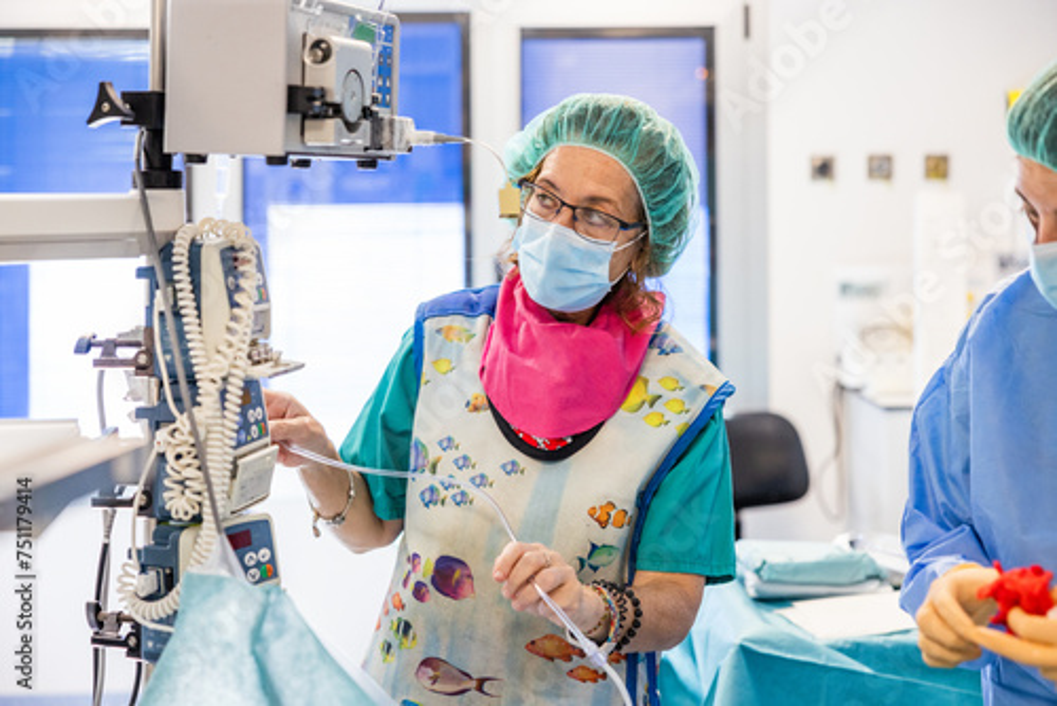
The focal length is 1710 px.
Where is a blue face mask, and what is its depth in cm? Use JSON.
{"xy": [563, 265], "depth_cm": 179.3}
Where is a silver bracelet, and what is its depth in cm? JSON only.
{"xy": [339, 514], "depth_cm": 182.5}
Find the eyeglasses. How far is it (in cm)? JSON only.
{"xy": [580, 214], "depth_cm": 181.3}
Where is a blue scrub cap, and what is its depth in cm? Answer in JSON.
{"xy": [626, 149], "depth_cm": 181.7}
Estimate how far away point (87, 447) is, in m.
1.524
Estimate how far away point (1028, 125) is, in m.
1.547
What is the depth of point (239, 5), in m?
1.433
